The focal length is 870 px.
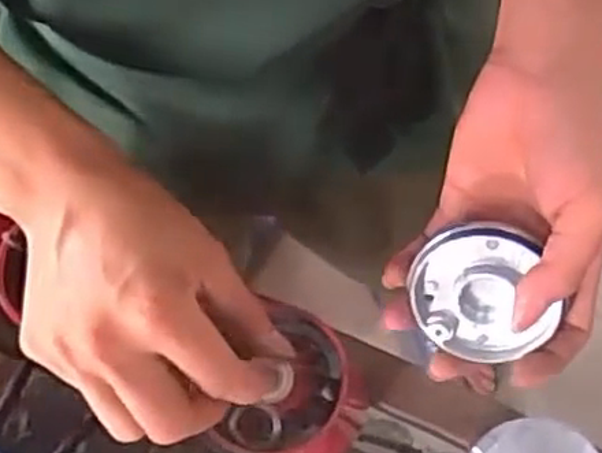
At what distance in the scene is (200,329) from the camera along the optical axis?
0.388 meters

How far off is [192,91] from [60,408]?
252 millimetres

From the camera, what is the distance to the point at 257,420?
0.456 metres

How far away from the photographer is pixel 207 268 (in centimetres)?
41.4

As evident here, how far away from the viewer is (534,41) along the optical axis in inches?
14.76

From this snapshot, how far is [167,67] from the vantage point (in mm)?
445

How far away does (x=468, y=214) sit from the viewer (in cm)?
41.7

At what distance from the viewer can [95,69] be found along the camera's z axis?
52.8cm

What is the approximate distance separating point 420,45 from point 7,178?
22.0cm

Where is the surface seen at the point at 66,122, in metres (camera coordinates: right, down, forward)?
(-0.101, -0.045, 0.406)

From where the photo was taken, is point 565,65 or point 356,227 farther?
point 356,227

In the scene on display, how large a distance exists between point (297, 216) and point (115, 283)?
0.276 m

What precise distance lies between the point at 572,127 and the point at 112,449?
0.402 metres

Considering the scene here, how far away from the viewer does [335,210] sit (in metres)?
0.636

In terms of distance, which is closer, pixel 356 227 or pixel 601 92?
pixel 601 92

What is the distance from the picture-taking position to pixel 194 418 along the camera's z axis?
0.401 metres

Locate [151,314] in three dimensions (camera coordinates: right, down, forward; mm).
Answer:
(-61, 37, 374)

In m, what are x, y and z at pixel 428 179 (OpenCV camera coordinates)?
(0.090, -0.033, 0.606)

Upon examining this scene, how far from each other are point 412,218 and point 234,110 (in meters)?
0.200

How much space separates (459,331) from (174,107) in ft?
0.704
